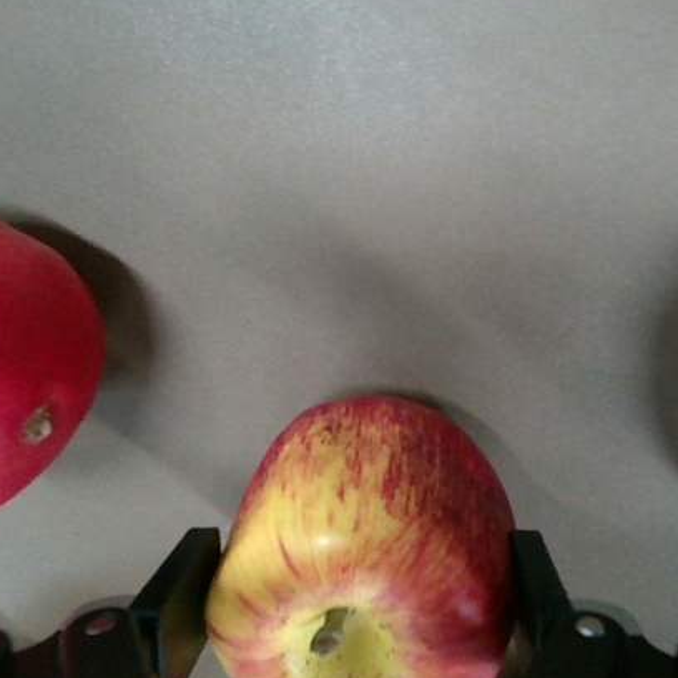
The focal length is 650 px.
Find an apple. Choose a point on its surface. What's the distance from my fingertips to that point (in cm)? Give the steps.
Where the fingertips would meet: pixel (363, 578), depth ≈ 16.4 cm
Apple: pixel (359, 602), depth ≈ 12.5 cm
Forward = object depth − fingertip depth = 12.5 − 16.4 = -3.9 cm
Right of the fingertips ≈ 0.2 cm
Down from the fingertips ≈ -1.0 cm
Total distance = √(forward² + right² + down²) = √((-3.9)² + 0.2² + (-1.0)²) = 4.0 cm
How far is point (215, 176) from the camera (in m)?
0.170
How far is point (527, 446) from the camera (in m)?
0.181
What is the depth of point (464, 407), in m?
0.180
